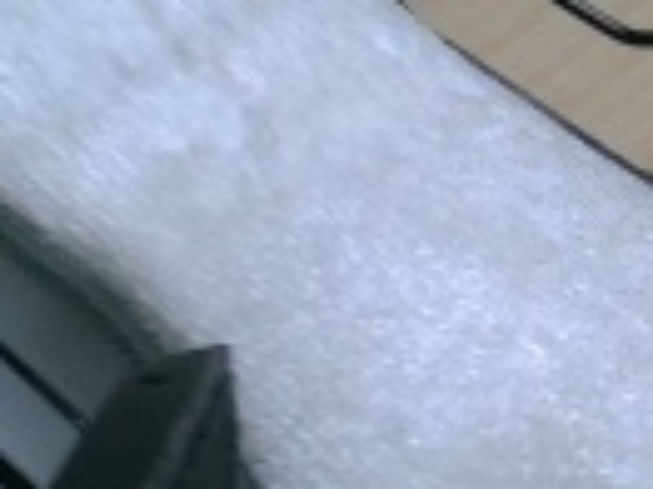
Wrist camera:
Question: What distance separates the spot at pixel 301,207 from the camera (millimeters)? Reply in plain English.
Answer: It's 173 millimeters away.

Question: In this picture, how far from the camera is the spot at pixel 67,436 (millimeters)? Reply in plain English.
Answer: It's roughly 181 millimeters from the lens.

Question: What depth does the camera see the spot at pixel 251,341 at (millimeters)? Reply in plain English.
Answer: Around 157 millimeters.

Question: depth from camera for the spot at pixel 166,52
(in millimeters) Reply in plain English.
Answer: That's 188 millimeters.

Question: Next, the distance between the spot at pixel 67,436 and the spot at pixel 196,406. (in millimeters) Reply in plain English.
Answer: Somewhere around 100 millimeters.

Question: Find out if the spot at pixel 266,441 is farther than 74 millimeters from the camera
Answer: Yes

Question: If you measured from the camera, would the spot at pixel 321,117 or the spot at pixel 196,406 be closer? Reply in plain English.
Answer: The spot at pixel 196,406 sits closer.

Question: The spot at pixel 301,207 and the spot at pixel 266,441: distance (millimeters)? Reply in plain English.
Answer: It comes to 42 millimeters.

